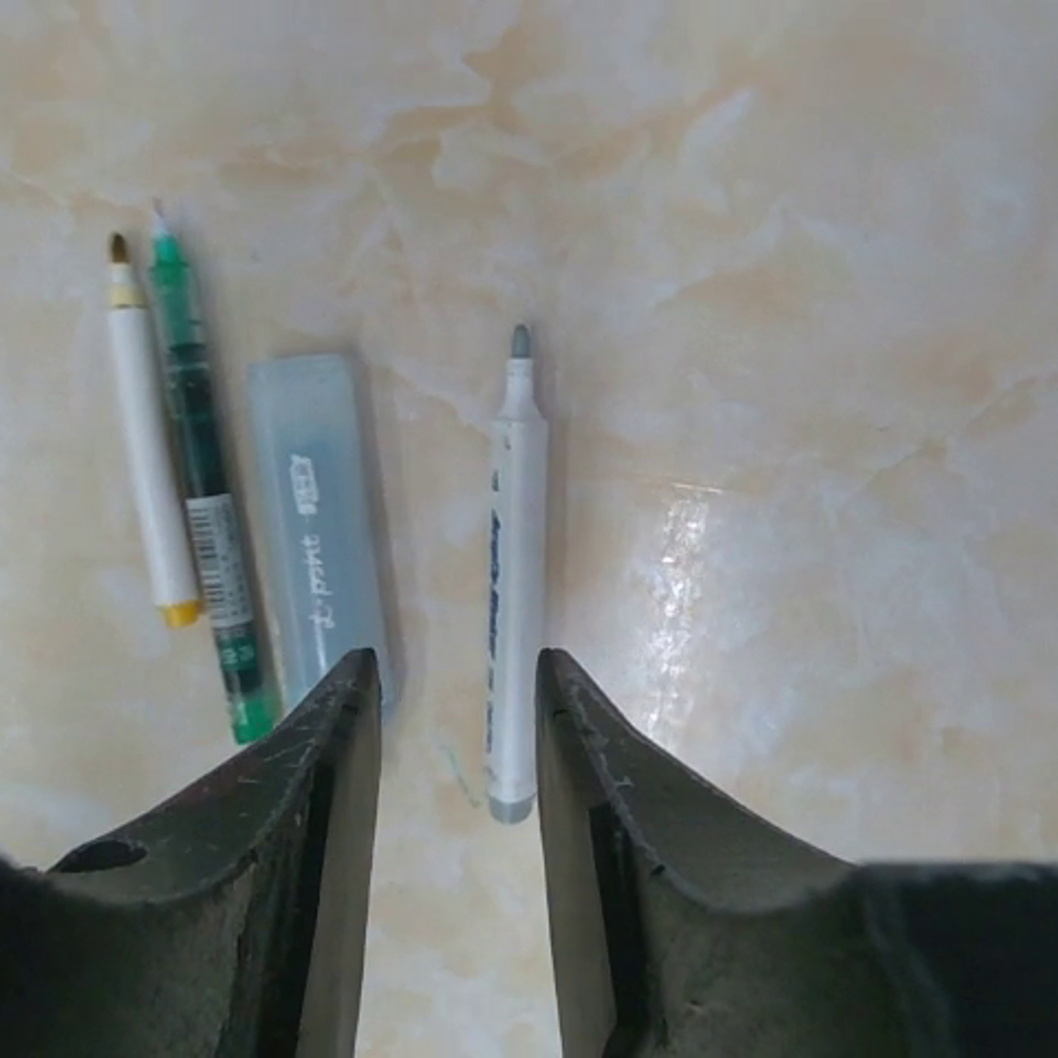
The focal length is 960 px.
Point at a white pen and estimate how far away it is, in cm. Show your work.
Position in the image: (131, 331)
Opposite edges: (113, 234), (181, 627)
Span in the image = √((181 − 113)² + (627 − 234)²) = 399 px
Physical span ≈ 8.9 cm
Distance from the camera = focal length × physical span / span in the image = 960 × 8.9 / 399 = 21.4 cm
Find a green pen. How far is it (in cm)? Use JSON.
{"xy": [177, 292], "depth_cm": 20.9}
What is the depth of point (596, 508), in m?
0.22
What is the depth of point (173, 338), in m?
0.21
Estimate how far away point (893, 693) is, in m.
0.22
